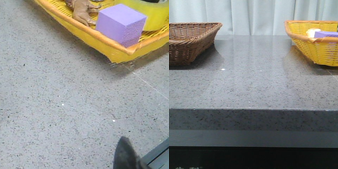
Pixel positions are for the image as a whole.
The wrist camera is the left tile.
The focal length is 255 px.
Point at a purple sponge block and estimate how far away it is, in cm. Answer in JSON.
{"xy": [121, 23], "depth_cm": 41.3}
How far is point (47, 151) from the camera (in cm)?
33.9
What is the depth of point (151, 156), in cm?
37.2
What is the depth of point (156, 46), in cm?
41.8
